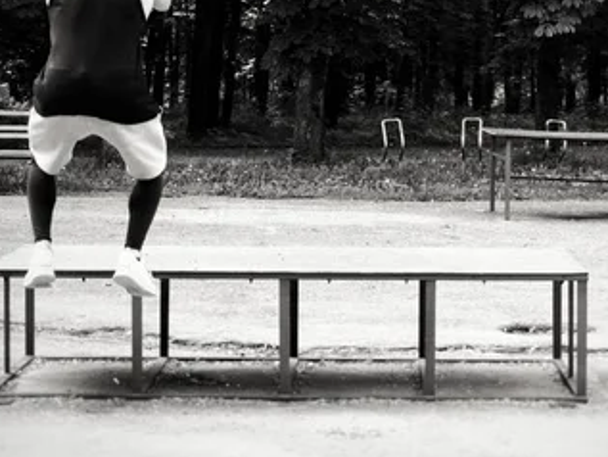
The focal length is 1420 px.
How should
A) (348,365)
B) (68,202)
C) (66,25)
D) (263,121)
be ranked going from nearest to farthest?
(66,25)
(348,365)
(68,202)
(263,121)

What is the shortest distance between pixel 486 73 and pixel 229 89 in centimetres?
1175

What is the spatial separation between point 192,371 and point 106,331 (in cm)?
145

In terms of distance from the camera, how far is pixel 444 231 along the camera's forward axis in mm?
14809

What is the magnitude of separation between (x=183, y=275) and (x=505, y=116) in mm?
42629

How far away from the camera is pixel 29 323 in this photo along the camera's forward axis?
314 inches

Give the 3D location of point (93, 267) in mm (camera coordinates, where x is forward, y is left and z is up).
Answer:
(6833, 1006, -187)

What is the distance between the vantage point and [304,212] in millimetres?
17090

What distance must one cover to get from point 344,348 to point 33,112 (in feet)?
8.34

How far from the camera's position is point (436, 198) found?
1928cm

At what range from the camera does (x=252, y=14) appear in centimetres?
4302

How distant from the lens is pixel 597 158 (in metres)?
28.5

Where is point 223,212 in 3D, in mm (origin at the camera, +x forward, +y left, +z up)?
(17009, 960, 195)

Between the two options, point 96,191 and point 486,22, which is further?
point 486,22

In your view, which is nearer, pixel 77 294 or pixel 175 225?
pixel 77 294

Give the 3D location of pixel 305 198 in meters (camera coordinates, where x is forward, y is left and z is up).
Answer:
(19.40, -0.03, 0.41)

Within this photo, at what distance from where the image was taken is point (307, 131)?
25745mm

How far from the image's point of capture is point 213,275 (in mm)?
6739

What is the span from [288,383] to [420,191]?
13.4 meters

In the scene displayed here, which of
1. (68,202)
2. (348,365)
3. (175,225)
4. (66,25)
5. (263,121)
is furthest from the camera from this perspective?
(263,121)

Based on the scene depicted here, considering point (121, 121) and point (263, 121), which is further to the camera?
point (263, 121)

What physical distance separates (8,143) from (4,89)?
959 centimetres

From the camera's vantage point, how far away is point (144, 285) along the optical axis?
6.51m
